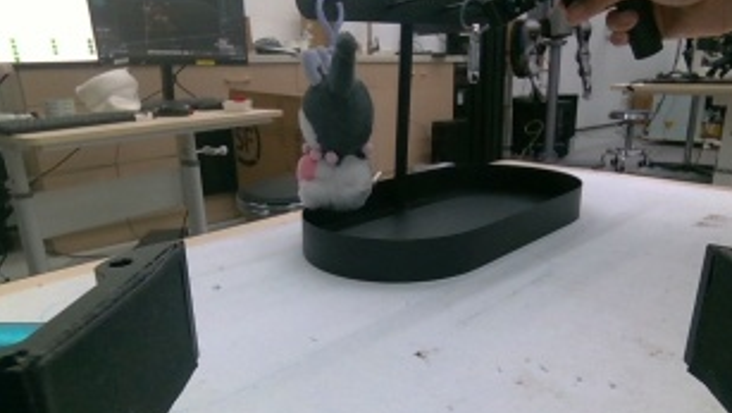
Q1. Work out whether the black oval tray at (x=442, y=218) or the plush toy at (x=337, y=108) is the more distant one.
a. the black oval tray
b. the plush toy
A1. a

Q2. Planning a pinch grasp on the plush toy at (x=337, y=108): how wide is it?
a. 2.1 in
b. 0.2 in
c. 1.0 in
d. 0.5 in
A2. a

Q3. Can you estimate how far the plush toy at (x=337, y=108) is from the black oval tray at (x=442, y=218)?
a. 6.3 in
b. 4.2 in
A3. a

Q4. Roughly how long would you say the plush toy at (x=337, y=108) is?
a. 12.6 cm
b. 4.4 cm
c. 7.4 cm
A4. a

